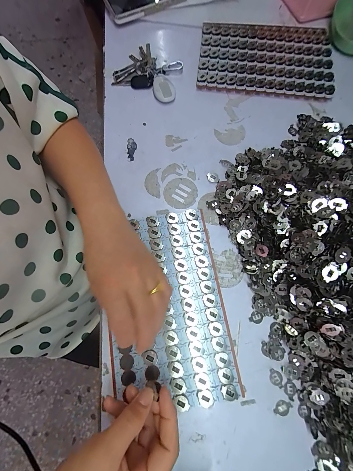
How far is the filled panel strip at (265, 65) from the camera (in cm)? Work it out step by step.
Endpoints: (199, 52), (332, 64)
Real size ~ 25.9 cm
Size in pixels = sqrt((332 - 199)**2 + (64 - 52)**2) = 134 px
Focal length ~ 200 px
Distance from the camera = focal length * real size / size in pixels = 200 * 25.9 / 134 = 38.7 cm
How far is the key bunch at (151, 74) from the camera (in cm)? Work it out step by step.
Endpoints: (112, 74), (175, 96)
Real size ~ 13.0 cm
Size in pixels = sqrt((175 - 112)**2 + (96 - 74)**2) = 67 px
Distance from the camera = focal length * real size / size in pixels = 200 * 13.0 / 67 = 38.8 cm
